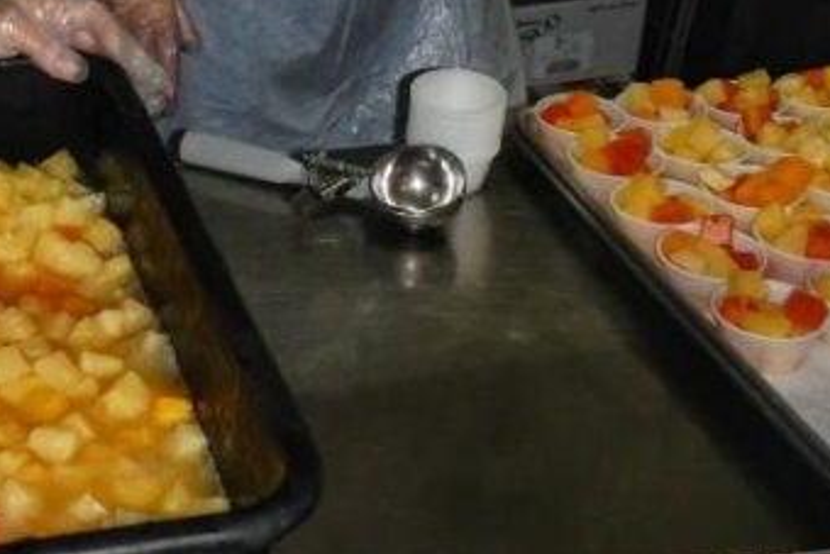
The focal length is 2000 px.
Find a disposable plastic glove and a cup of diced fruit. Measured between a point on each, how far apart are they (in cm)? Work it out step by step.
Disposable plastic glove: at (42, 37), depth ≈ 128.0 cm
Cup of diced fruit: at (767, 320), depth ≈ 124.5 cm
Gap across the image ≈ 48.8 cm
Depth gap = 128.0 - 124.5 = 3.5 cm
Straight-line distance = √(gap across the image² + depth gap²) = √(48.8² + 3.5²) = 48.9 cm
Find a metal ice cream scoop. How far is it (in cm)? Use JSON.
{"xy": [333, 176], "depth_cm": 135.3}
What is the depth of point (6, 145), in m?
1.275
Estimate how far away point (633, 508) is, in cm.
111.5
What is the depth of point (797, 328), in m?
1.250
